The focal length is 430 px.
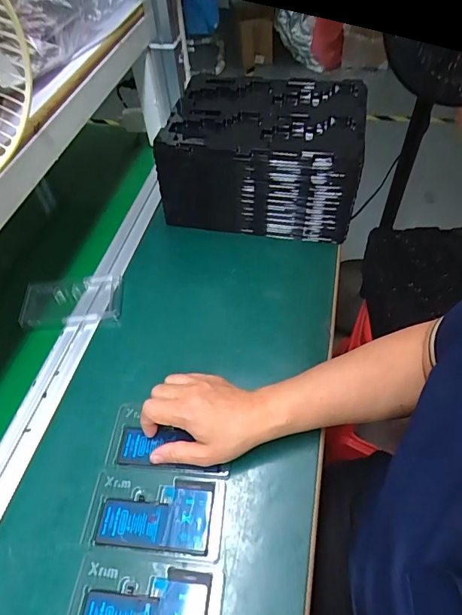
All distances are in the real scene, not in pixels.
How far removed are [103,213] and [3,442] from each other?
70.1 centimetres

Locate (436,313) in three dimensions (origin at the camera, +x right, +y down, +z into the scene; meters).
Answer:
(0.343, 0.009, 0.728)

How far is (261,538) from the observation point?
40.1 cm

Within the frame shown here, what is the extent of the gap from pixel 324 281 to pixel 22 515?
1.443 ft

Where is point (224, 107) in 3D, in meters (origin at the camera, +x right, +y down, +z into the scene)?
(-0.009, -0.293, 0.637)

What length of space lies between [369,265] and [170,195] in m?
0.401

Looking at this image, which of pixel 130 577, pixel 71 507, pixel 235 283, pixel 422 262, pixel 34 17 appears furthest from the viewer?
pixel 422 262

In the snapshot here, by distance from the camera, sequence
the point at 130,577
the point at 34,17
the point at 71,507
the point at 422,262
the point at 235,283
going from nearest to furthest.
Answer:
1. the point at 130,577
2. the point at 71,507
3. the point at 34,17
4. the point at 235,283
5. the point at 422,262

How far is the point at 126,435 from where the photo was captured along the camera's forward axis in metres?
0.463

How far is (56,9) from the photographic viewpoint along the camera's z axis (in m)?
0.490

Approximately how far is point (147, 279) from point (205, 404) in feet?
0.849

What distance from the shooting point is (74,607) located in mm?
368

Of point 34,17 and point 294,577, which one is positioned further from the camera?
point 34,17

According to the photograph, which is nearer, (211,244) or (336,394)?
(336,394)

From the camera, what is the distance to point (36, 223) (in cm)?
106.2

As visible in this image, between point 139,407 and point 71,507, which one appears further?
point 139,407

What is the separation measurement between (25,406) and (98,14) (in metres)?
0.513

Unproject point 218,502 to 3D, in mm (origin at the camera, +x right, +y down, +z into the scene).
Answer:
(-12, 188, 419)

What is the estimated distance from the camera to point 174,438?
456 millimetres

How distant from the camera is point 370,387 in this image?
0.438 m

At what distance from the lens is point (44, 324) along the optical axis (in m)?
0.569

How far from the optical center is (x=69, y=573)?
0.383 m

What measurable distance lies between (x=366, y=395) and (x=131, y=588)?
10.90 inches
